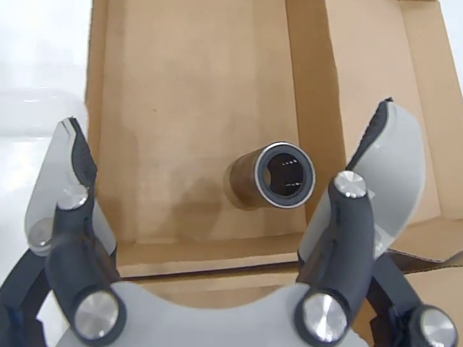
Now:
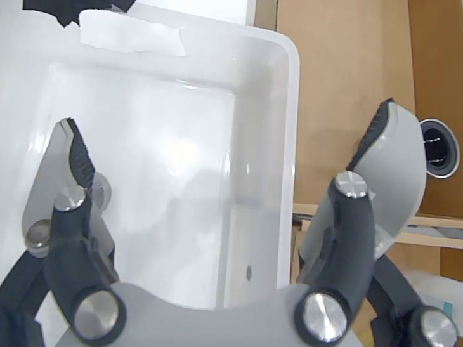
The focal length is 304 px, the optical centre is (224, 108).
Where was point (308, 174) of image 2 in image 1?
[171, 214]
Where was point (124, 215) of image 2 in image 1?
out of view
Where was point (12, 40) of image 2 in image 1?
out of view
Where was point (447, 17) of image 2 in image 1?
[315, 18]
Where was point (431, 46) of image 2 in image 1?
[305, 50]
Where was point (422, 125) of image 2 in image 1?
[267, 151]
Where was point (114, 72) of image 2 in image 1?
out of view
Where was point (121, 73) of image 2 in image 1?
out of view
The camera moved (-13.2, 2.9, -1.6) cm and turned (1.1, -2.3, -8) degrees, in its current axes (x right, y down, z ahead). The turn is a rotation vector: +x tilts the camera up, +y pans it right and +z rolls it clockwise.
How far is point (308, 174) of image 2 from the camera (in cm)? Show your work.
Match in image 1: (171, 214)
Lens distortion: small
Corrected for the turn = (171, 214) rotated by (-1.1, 2.3, 8) degrees = (169, 212)
Disparity in x = 169 - 308 = -139 px
Pixels from centre = 169 - 224 = -55 px
Depth = (focal length · move right - pixels from centre · move ahead) / disparity = (304 · (-13.2) - (-55) · (-1.6)) / (-139) = (-4012.8 - 88) / (-139) = -4100.8 / (-139) = 29.5 cm
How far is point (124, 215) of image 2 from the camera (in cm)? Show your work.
Match in image 1: out of view, so can't triangulate
Estimated depth ≈ 24.9 cm
